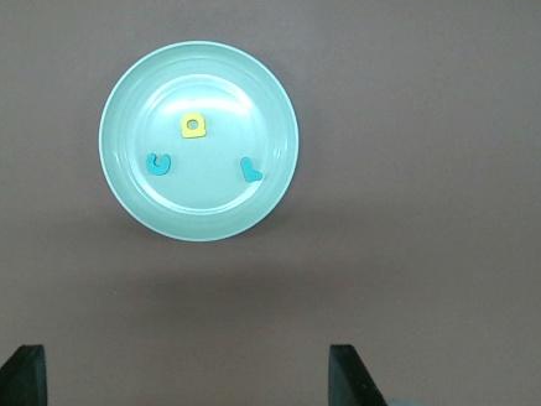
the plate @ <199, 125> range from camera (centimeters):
49
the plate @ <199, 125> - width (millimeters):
197
